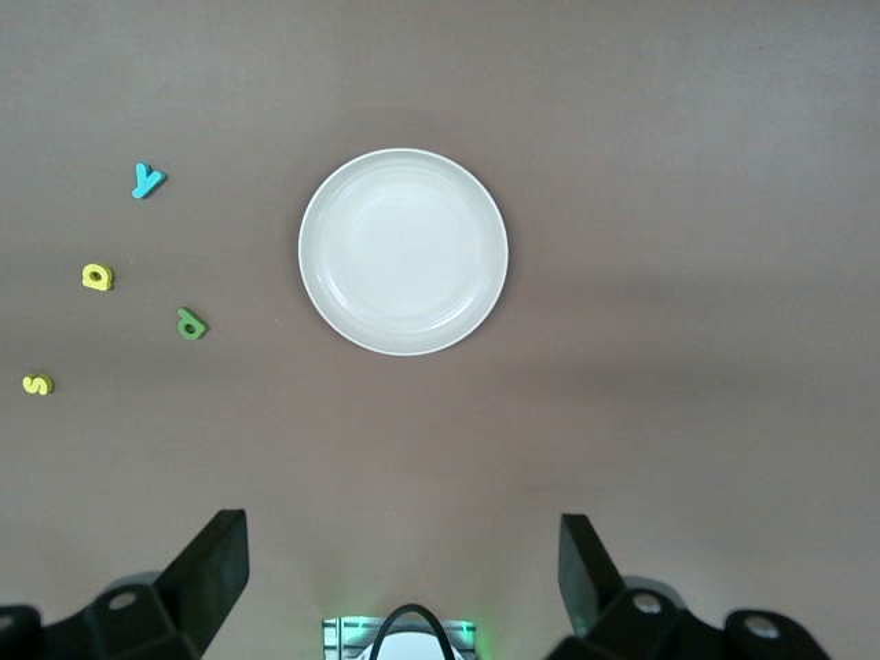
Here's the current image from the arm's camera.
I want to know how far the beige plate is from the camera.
0.52 m.

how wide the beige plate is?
0.20 m.

